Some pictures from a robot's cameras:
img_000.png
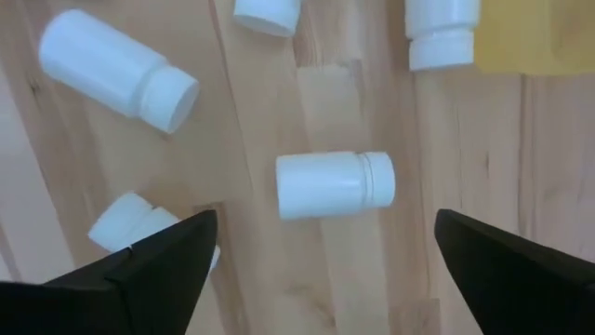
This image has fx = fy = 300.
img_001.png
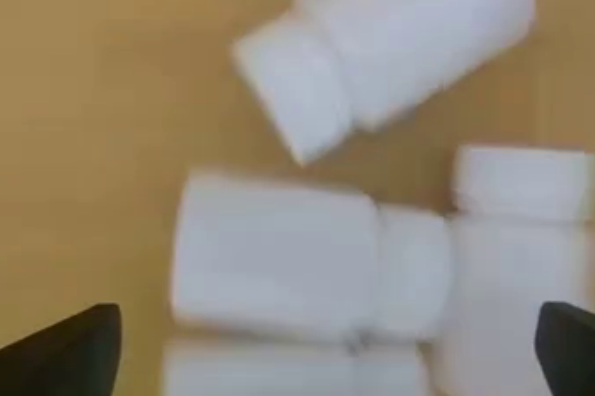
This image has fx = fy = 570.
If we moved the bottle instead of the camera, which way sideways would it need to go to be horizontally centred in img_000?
Right.
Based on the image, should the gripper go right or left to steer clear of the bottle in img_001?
Left.
